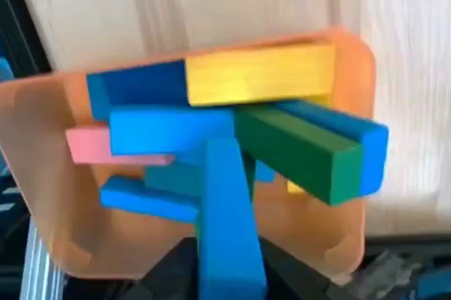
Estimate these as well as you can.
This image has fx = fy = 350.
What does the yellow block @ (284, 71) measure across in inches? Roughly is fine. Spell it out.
One inch
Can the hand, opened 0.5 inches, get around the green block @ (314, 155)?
No
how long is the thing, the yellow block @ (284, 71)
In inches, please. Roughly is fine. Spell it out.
Three inches
